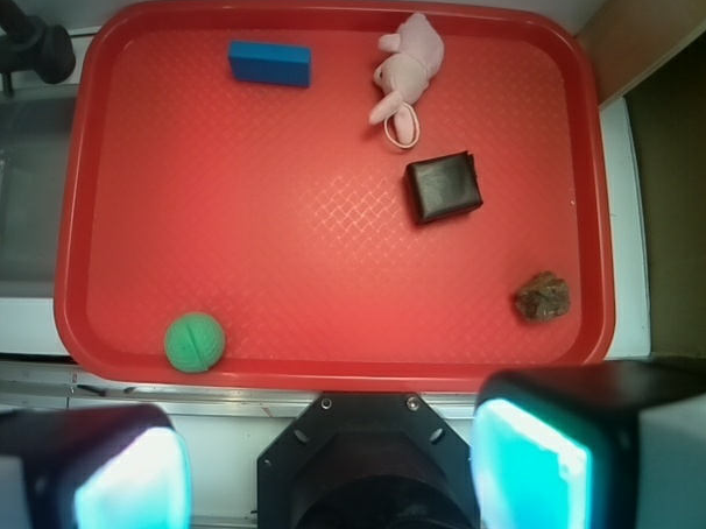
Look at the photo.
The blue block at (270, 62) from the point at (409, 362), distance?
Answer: 245 millimetres
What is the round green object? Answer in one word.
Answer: Ball
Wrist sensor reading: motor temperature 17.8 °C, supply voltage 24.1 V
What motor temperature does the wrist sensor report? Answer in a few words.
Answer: 17.8 °C
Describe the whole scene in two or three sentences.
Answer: A red tray with rounded corners holds a blue block, a pink plush toy, a dark box-shaped object, a green ball and a small brown lump. The items are spread out, with the ball at the lower left and the brown lump at the lower right. Dark gripper parts with glowing cyan-white areas are visible along the bottom edge.
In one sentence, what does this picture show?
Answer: It shows a robot gripper's view from above of a red tray with five small, assorted objects scattered on it.
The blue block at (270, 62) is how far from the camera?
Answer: 279 millimetres
